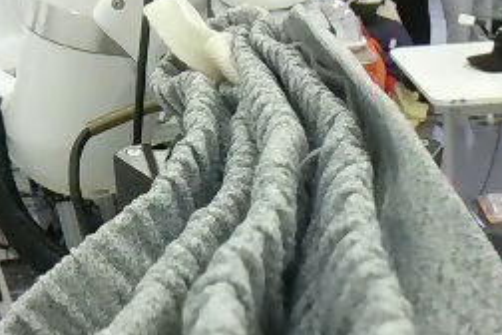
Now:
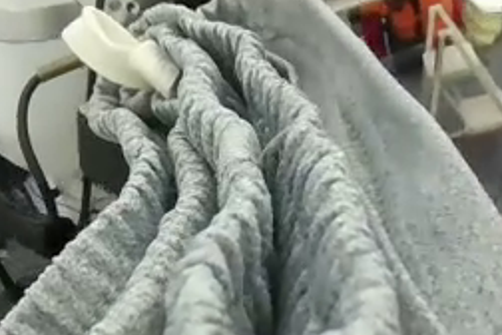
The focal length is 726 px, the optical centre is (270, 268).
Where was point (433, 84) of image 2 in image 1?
hidden
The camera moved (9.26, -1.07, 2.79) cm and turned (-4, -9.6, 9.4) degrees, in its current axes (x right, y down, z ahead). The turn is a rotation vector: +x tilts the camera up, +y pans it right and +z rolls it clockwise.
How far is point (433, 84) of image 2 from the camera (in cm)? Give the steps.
In image 1: hidden, so can't triangulate
Estimated depth: about 259.9 cm
